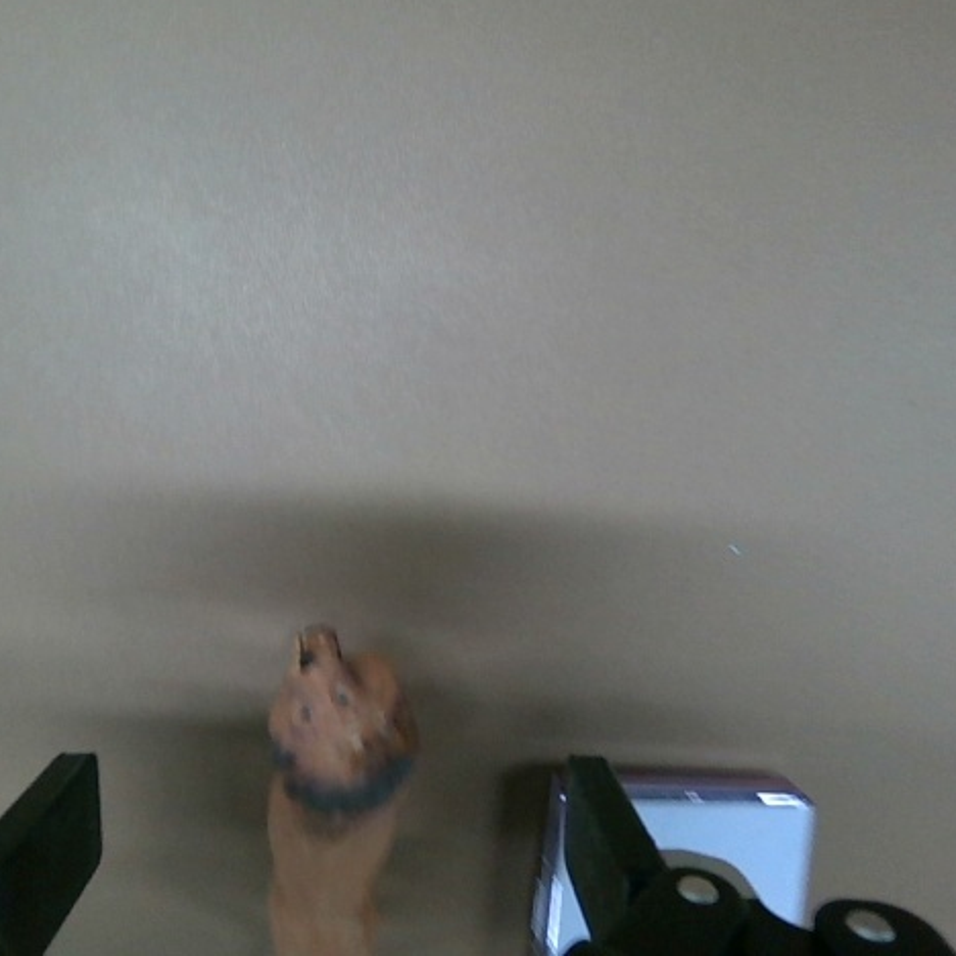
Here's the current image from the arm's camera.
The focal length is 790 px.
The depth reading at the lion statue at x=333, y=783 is 16.4 centimetres.
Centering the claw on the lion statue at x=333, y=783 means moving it 0.0 centimetres left and 0.2 centimetres down.
